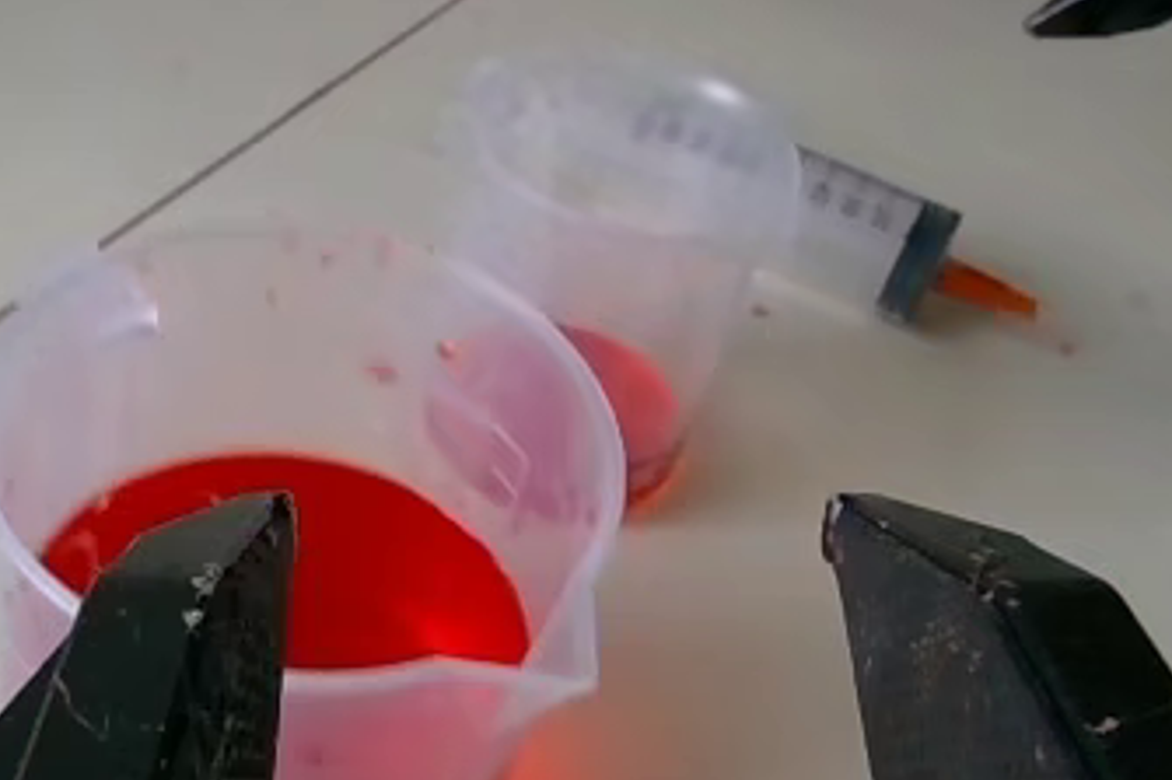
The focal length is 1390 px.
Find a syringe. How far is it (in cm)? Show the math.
Location: (872, 239)
Endpoints: (883, 317), (929, 200)
Apparent size = sqrt((929 - 883)^2 + (317 - 200)^2) = 126 px
Real size: about 3.6 cm
Distance = focal length * real size / apparent size = 1390 * 3.6 / 126 = 39.7 cm
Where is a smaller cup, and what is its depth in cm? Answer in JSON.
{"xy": [631, 194], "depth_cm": 33.7}
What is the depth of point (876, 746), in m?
0.10
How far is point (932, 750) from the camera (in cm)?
8.4
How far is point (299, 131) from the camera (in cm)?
43.6
